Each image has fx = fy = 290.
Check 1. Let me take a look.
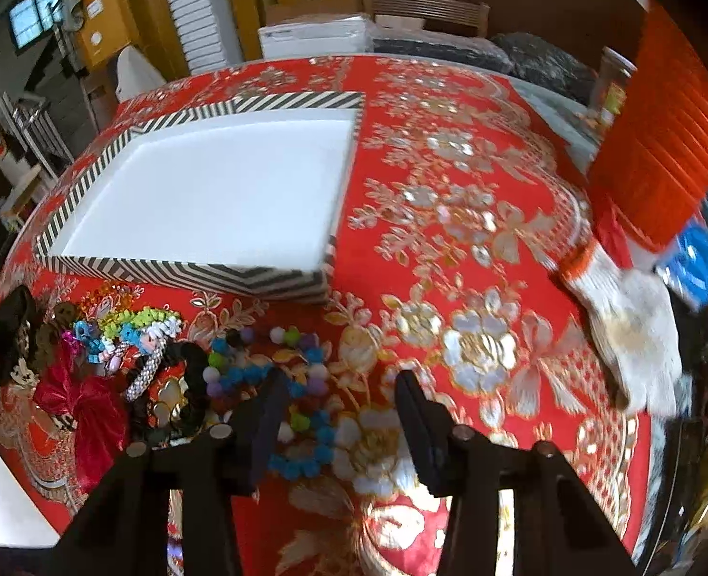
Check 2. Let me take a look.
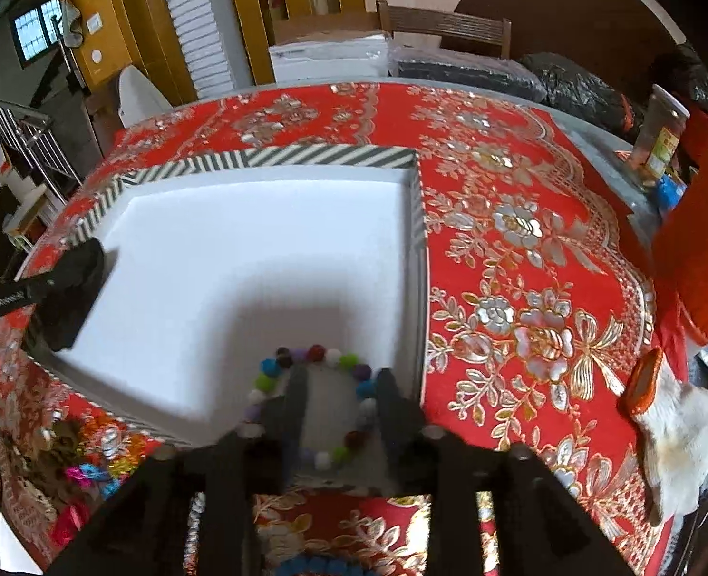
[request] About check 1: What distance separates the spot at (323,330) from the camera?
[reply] From where the picture was taken, the spot at (323,330) is about 16.4 centimeters away.
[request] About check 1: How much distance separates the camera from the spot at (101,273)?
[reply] The distance between the lens and the spot at (101,273) is 17.3 centimeters.
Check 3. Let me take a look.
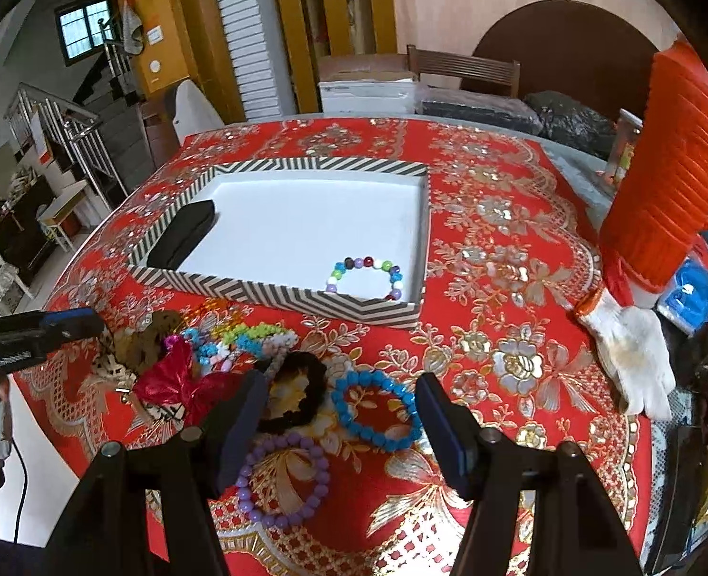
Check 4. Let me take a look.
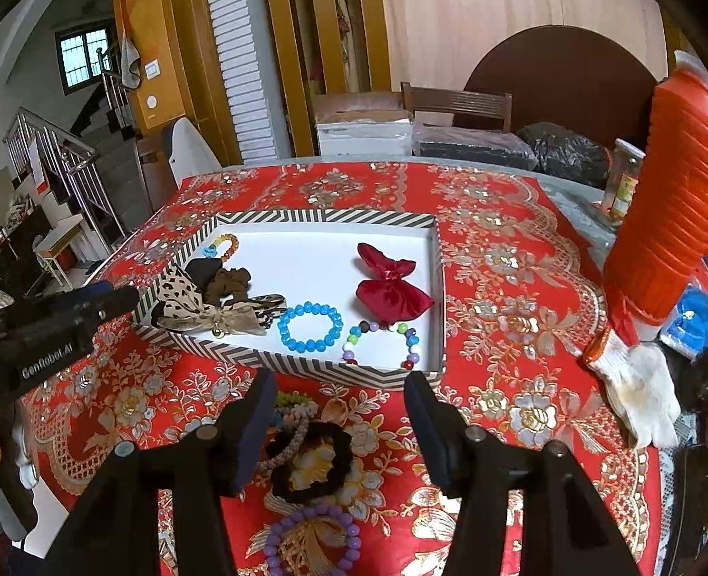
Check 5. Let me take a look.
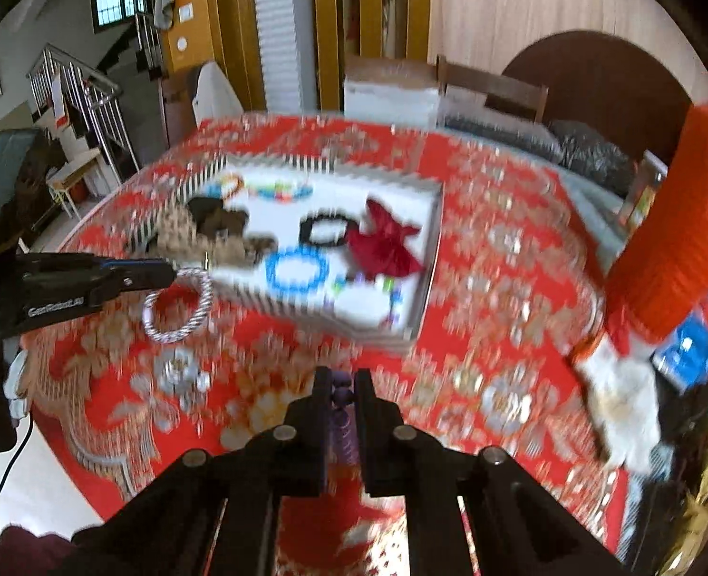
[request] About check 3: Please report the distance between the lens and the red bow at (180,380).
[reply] The camera sees the red bow at (180,380) at a depth of 17.9 centimeters.
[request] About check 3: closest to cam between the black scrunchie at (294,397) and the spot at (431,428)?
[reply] Between the spot at (431,428) and the black scrunchie at (294,397), the nearer to the camera turns out to be the spot at (431,428).
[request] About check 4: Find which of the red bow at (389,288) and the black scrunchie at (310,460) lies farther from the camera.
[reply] Of the pair the red bow at (389,288) and the black scrunchie at (310,460), the one farther out is the red bow.
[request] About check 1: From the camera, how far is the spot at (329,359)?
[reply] The spot at (329,359) has a depth from the camera of 15.5 centimeters.
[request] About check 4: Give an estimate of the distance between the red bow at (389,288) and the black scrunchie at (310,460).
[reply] The distance from the red bow at (389,288) to the black scrunchie at (310,460) is 16.6 centimeters.
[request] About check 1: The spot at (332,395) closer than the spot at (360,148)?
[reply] yes
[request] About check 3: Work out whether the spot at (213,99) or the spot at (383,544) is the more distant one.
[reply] Looking at the spot at (213,99) and the spot at (383,544), the one further back is the spot at (213,99).
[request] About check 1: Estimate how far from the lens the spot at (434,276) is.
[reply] The scene depth at the spot at (434,276) is 18.1 centimeters.
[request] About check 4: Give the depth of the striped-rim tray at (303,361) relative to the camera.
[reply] The striped-rim tray at (303,361) sits 21.6 centimeters from the camera.
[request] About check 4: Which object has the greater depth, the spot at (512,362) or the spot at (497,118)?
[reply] Looking at the spot at (512,362) and the spot at (497,118), the one further back is the spot at (497,118).
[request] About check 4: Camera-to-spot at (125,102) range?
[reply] Measured from the camera, the spot at (125,102) is 219.3 centimeters away.
